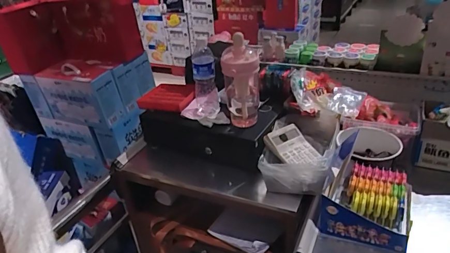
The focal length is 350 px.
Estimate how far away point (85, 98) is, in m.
1.37
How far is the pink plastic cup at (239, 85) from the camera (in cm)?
92.3
